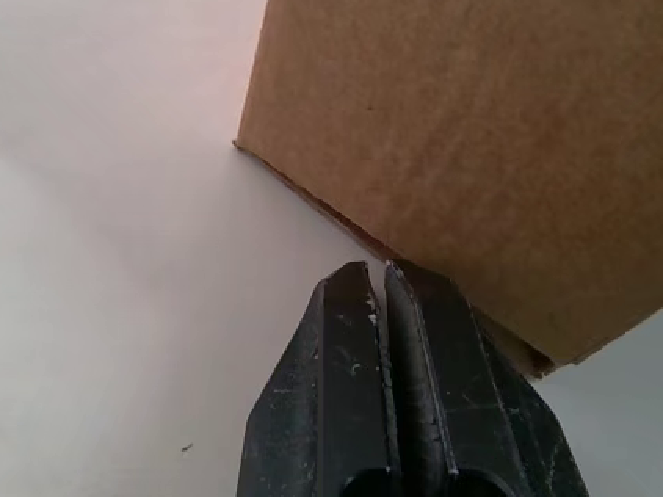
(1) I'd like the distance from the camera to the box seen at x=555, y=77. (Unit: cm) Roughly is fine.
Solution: It's about 7 centimetres away.
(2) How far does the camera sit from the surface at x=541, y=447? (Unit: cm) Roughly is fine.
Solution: Maybe 6 centimetres.
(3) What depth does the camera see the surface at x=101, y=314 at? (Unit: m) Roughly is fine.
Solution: Estimated at 0.10 metres.
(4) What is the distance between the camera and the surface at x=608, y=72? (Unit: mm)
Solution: Maybe 61 millimetres.
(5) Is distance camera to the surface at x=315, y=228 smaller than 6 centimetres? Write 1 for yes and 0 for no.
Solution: 0
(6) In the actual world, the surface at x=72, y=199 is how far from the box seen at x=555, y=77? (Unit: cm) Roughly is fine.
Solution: About 8 centimetres apart.
